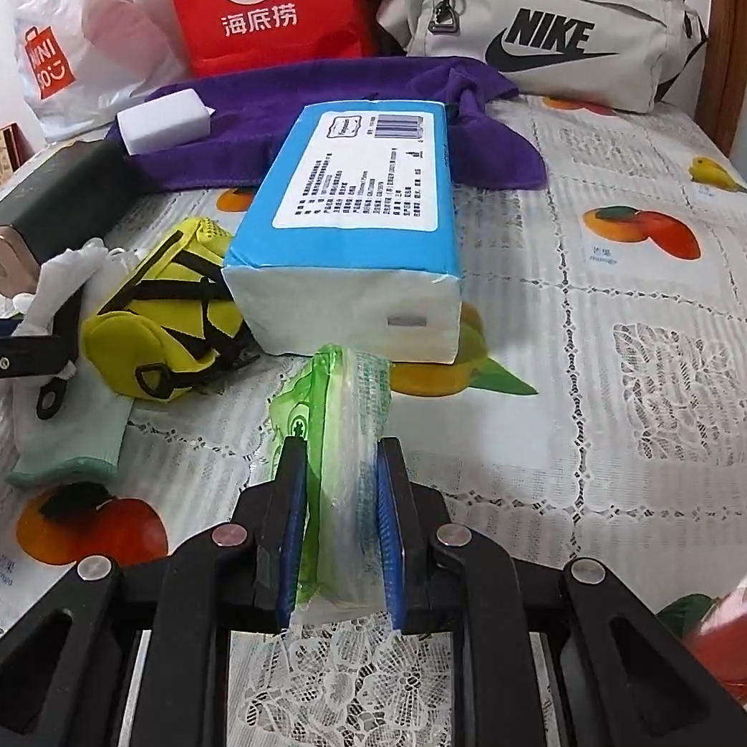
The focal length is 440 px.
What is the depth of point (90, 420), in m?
0.180
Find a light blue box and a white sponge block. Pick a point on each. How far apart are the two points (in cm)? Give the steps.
Light blue box: pixel (341, 250), depth ~ 15.6 cm
White sponge block: pixel (171, 120), depth ~ 34.5 cm
Offset across the image ~ 22.7 cm
Depth offset = 34.5 - 15.6 = 18.9 cm
Straight-line distance = sqrt(offset across the image**2 + depth offset**2) = sqrt(22.7**2 + 18.9**2) = 29.5 cm
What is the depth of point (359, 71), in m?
0.403
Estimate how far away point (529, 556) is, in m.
0.129
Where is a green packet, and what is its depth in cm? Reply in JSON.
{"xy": [334, 405], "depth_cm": 11.4}
